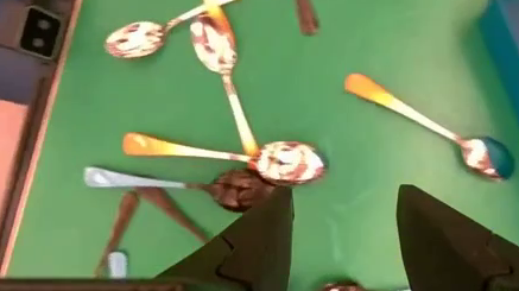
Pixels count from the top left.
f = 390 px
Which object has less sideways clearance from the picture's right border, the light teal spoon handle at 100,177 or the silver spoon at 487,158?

the silver spoon

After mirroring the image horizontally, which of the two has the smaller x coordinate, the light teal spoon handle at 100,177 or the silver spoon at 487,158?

the silver spoon

